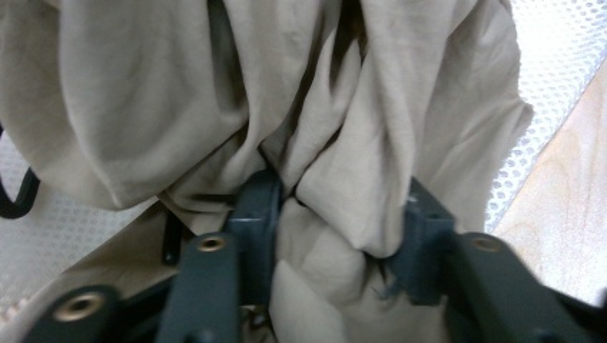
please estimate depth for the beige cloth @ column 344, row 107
83mm
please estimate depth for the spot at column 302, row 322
78mm
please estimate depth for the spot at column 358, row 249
80mm
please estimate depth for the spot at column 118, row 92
63mm
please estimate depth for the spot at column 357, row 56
83mm
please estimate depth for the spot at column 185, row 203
90mm
